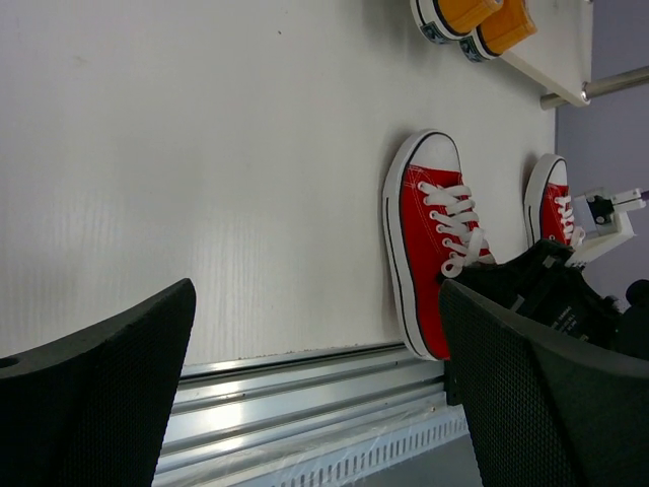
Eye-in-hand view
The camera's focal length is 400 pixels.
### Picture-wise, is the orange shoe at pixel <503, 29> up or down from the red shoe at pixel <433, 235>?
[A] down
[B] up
[B] up

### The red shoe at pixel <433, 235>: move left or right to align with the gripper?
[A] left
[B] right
[A] left

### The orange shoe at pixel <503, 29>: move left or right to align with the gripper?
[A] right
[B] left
[B] left

